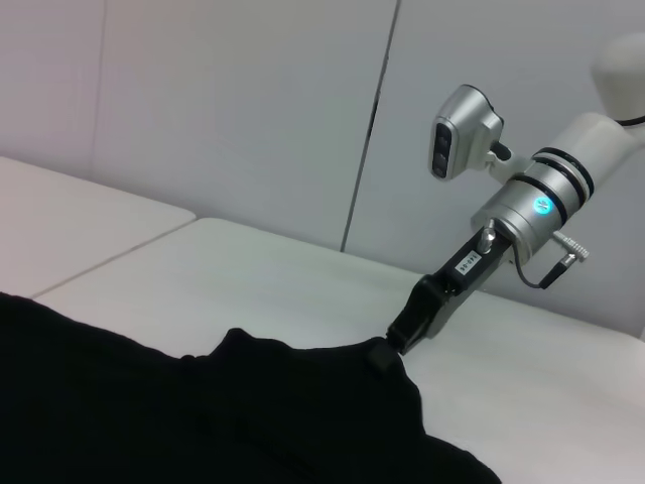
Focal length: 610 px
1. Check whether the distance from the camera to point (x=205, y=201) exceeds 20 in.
Yes.
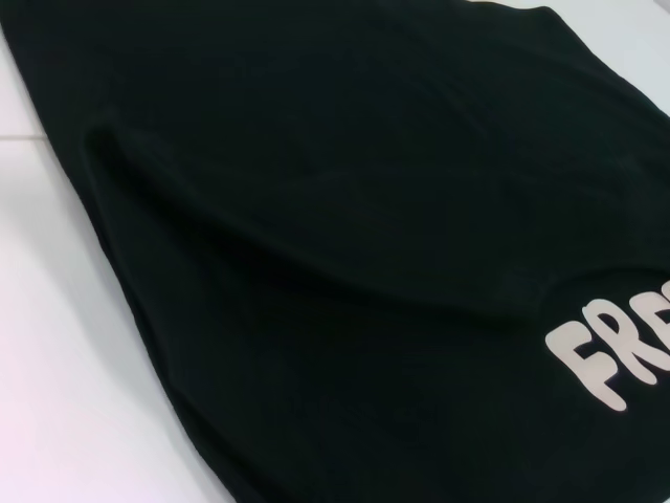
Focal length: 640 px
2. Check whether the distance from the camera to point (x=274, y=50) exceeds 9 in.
Yes.
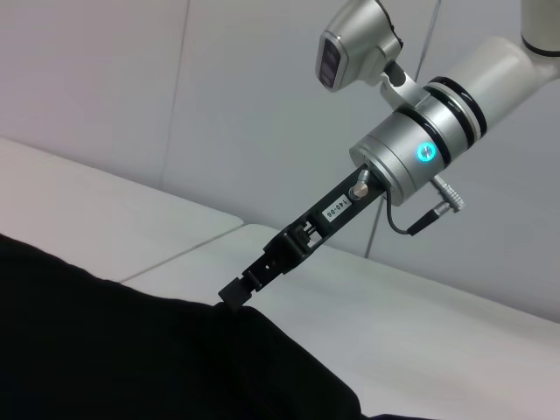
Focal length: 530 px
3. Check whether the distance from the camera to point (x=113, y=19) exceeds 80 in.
No.
